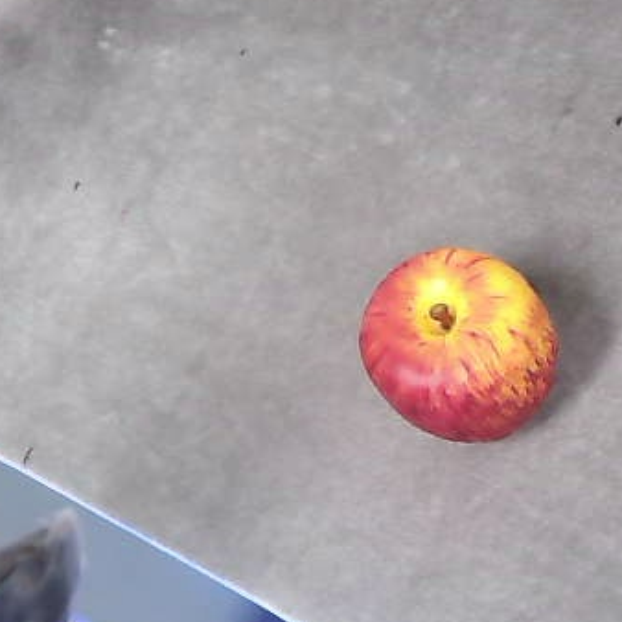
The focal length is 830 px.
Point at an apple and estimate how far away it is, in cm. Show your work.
Location: (457, 330)
Opposite edges: (390, 273), (532, 415)
Span in pixels = √((532 − 390)² + (415 − 273)²) = 201 px
Physical span ≈ 7.5 cm
Depth = focal length × physical span / span in pixels = 830 × 7.5 / 201 = 31.0 cm
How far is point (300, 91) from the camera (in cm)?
44.0
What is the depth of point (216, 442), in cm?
39.5
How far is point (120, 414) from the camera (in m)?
0.420
